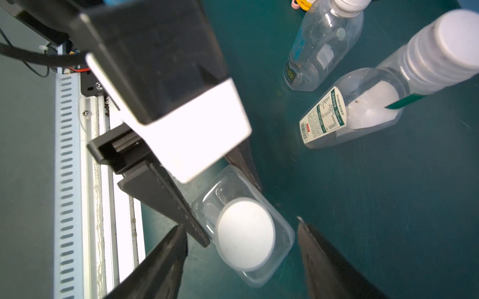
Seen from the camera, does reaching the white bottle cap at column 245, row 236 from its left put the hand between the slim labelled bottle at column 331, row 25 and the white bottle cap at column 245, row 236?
No.
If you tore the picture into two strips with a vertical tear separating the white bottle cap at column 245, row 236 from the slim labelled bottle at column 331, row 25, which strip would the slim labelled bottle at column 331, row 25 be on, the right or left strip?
Right.
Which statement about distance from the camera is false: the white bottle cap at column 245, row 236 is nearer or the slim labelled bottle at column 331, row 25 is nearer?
The slim labelled bottle is nearer.
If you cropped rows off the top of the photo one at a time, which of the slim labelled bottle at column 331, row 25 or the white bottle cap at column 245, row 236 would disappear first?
The slim labelled bottle.
